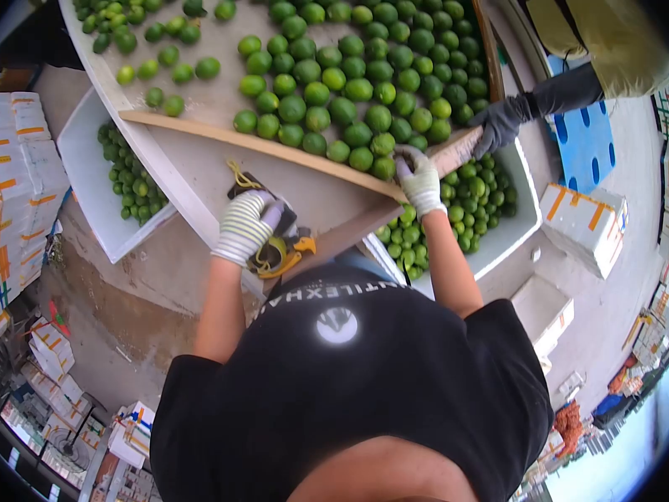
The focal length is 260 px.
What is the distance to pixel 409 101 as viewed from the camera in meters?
0.458

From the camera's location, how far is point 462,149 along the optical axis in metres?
0.483

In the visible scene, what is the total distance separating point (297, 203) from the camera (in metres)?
0.586

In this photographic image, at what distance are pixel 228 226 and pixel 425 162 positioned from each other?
348mm

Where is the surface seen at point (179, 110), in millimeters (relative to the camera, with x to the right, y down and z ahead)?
(-330, -297, 413)

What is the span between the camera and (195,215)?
500 millimetres

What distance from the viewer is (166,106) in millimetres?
398

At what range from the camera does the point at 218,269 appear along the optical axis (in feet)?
1.218

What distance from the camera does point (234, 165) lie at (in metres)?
0.510

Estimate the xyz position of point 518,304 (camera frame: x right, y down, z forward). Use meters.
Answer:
(1.435, 0.428, 1.601)

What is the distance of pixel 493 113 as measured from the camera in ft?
1.416

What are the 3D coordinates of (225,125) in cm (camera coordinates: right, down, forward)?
(-22.5, -25.9, 45.4)

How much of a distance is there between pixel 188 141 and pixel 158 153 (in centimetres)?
8.3

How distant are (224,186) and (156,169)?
169 mm

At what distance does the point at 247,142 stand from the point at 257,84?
0.418 ft

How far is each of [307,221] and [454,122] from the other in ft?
1.443

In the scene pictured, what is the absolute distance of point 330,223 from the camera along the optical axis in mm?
618
